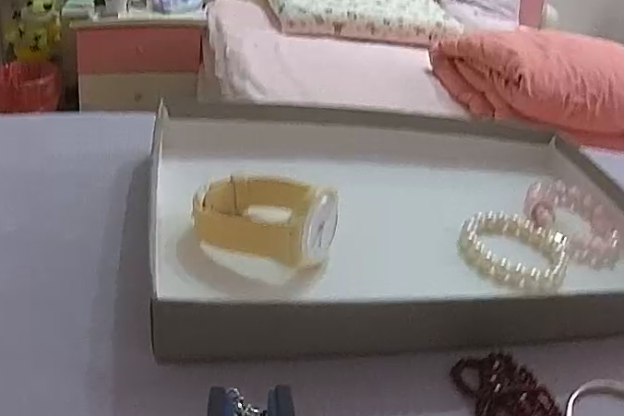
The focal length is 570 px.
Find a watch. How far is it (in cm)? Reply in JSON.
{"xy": [300, 241], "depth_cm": 26.7}
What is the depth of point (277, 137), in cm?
39.1
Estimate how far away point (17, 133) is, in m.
0.40
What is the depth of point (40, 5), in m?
1.77
